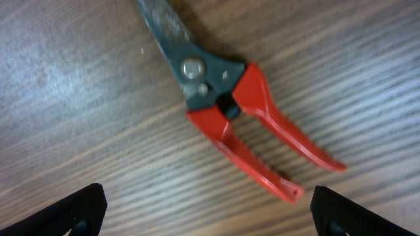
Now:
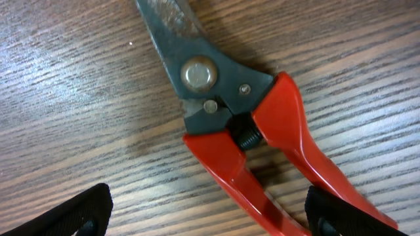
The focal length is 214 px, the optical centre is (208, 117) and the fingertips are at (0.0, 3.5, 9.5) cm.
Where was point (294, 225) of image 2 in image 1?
[275, 174]
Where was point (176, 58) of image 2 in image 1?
[176, 58]
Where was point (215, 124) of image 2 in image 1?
[207, 102]
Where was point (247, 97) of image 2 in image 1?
[227, 80]
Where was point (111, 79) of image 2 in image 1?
[131, 79]
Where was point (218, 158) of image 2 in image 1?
[212, 126]
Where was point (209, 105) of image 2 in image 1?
[201, 89]
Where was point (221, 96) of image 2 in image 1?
[209, 82]
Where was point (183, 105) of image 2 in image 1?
[183, 91]
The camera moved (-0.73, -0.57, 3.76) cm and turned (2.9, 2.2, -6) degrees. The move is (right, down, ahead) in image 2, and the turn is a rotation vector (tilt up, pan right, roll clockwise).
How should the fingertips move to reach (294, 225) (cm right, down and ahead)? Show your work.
In image 1: (275, 174)
Lens distortion: small
With the camera's turn undone = (275, 174) rotated by (-2.9, -2.2, 6) degrees = (260, 191)
Shift in x = 260 - 294 = -34 px
Pixels from centre = 260 - 208 = 52 px
Depth = (focal length * move right - pixels from centre * move ahead) / shift = (214 * (-0.73) - 52 * 3.76) / (-34) = (-156.22 - 195.52) / (-34) = -351.74 / (-34) = 10.3 cm
Right of the camera ~ 4.2 cm
Down from the camera ~ 5.3 cm
From the fingertips = (right, down, depth) - fingertips = (4.2, 5.3, 10.3) - (0.0, 3.5, 9.5) = (4.2, 1.8, 0.8) cm
Would the fingertips close on that exact spot? no
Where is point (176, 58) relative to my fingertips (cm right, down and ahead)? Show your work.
In image 1: (176, 58)
Lens distortion: small
With the camera's turn undone = (176, 58) rotated by (-2.9, -2.2, 6) degrees = (174, 66)
Shift in y = 66 - 58 = 8 px, too small to triangulate
Estimated depth ~ 8.0 cm
Right of the camera = (x - centre x) * depth / focal length = (176 - 208) * 8.0 / 214 = -1.2 cm
Down from the camera = (y - centre y) * depth / focal length = (58 - 117) * 8.0 / 214 = -2.2 cm
From the fingertips = (right, down, depth) - fingertips = (-1.2, -2.2, 8.0) - (0.0, 3.5, 9.5) = (-1.2, -5.7, -1.5) cm
Would the fingertips close on that exact spot? no
